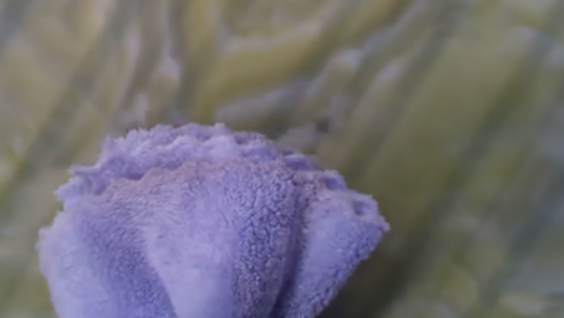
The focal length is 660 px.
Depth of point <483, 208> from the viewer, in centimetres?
29.7
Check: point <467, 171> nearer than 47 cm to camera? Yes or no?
Yes.
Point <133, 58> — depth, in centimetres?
28.0
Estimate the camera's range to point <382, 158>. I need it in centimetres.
29.2
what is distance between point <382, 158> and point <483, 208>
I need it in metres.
0.049
